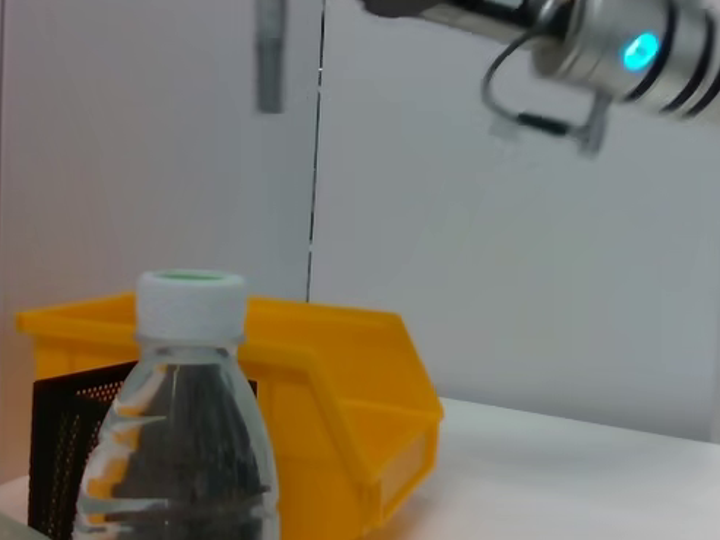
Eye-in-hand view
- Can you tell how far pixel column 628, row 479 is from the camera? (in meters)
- 0.665 meters
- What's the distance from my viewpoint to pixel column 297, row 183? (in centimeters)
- 90.8 centimeters
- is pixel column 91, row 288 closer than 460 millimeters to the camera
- No
